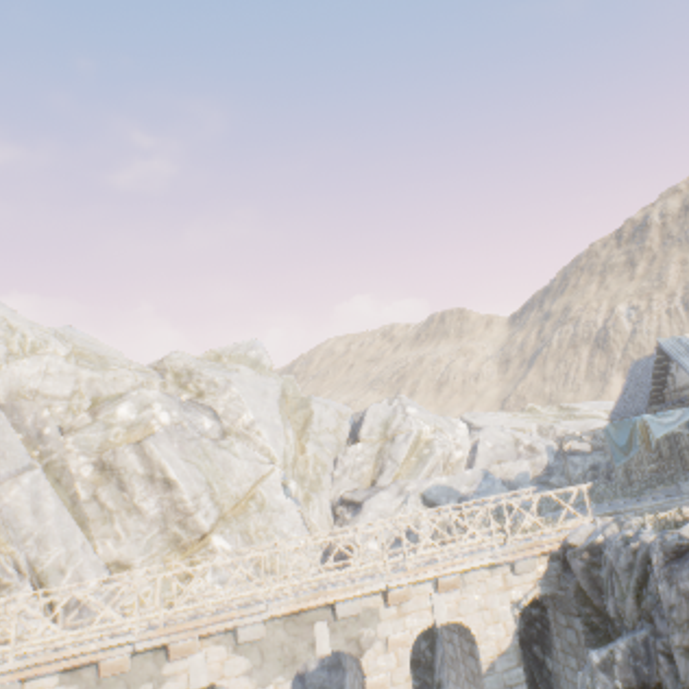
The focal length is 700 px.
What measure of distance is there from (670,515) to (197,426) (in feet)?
81.9

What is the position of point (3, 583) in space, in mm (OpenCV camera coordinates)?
(-11271, 7757, 27749)

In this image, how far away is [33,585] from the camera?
28.9 metres

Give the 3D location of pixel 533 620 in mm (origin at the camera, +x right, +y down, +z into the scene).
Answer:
(6118, 8456, 23012)

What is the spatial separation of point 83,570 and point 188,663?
46.0 ft

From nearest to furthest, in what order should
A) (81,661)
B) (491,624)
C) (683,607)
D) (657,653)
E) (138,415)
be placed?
(683,607) < (657,653) < (81,661) < (491,624) < (138,415)

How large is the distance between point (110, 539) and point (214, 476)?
214 inches

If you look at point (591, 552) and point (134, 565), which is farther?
point (134, 565)

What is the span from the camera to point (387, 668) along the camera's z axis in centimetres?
1938

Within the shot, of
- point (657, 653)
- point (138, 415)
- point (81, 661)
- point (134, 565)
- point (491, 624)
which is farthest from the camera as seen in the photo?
point (138, 415)

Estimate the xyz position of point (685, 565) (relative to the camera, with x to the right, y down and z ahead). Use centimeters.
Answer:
(697, 441, 1417)

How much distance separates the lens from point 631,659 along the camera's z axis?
16.0 m

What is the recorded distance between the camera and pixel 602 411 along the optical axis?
54.8 meters

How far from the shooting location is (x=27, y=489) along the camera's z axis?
30990 mm

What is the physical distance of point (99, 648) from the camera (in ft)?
60.8

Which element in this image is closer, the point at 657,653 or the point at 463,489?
the point at 657,653

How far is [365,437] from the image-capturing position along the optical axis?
4356cm

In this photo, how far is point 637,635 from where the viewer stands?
15922 millimetres

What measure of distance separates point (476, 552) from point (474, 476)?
19477mm

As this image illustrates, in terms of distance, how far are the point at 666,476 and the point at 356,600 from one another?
19.2 metres

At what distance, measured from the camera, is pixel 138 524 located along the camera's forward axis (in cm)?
3453

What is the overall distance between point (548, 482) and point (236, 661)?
25.8 metres
